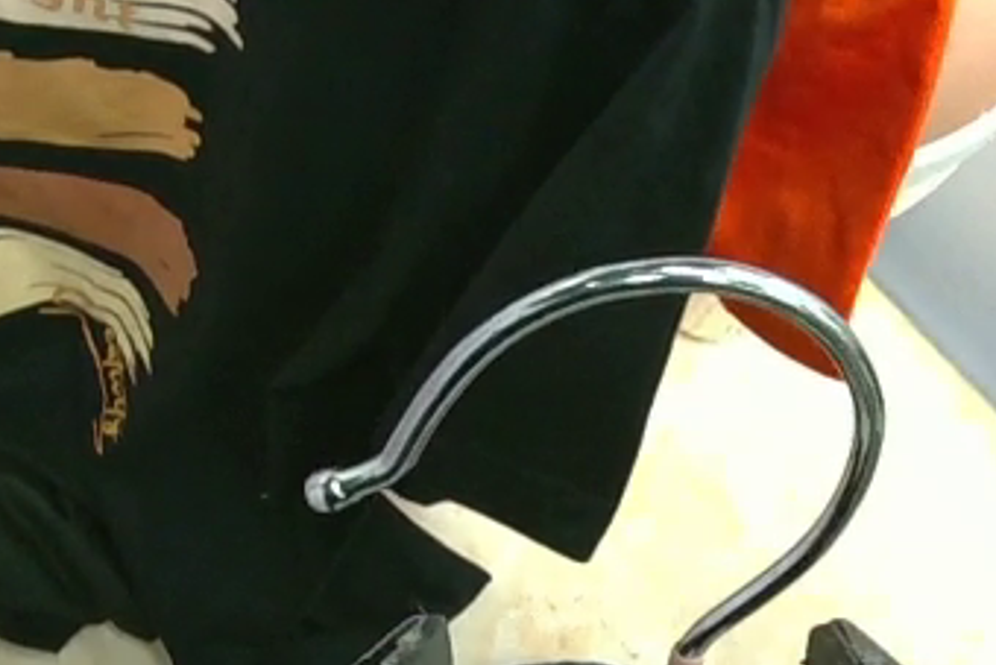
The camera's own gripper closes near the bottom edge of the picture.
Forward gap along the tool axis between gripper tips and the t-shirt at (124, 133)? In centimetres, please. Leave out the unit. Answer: 25.1
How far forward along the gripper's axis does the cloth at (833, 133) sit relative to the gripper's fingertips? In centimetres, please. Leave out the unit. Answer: 24.4
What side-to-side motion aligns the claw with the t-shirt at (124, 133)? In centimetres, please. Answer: left by 16.8
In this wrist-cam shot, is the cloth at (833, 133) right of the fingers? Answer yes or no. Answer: yes
